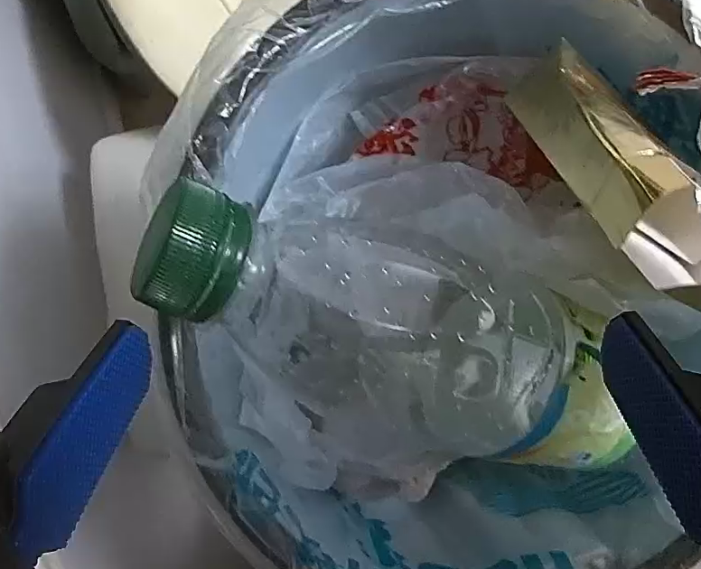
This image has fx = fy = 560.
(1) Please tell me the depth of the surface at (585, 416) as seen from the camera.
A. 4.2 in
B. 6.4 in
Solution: B.
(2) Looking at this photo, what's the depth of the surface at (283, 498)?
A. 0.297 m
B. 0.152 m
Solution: B.
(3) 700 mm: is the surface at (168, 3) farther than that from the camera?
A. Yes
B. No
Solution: B.
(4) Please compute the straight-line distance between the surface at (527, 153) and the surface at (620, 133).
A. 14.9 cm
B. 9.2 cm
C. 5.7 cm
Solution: C.
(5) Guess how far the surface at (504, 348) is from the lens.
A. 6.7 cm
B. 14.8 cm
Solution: B.
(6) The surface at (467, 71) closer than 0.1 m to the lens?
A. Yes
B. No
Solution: B.
